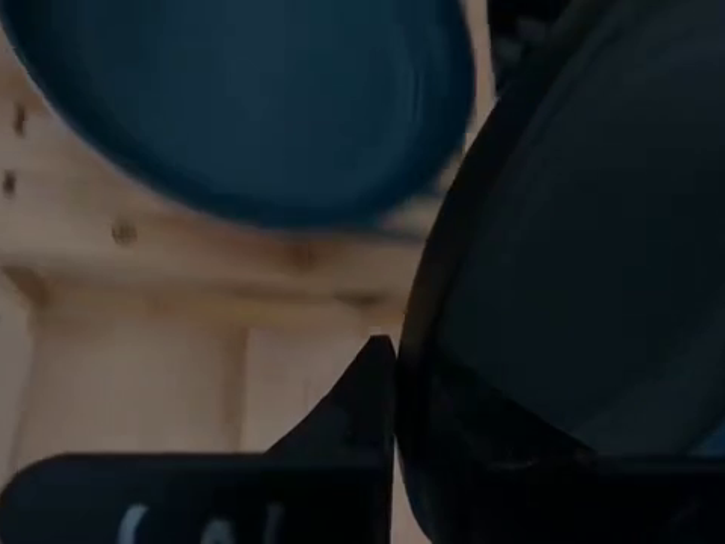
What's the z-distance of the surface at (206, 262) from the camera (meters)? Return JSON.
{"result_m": 0.199}

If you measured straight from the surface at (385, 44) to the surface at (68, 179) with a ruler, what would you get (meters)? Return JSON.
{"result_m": 0.153}

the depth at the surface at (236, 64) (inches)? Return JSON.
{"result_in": 8.0}

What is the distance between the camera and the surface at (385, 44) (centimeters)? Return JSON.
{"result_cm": 23.7}

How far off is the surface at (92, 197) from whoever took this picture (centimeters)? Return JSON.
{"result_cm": 18.4}

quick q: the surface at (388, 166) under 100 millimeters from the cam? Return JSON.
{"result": false}

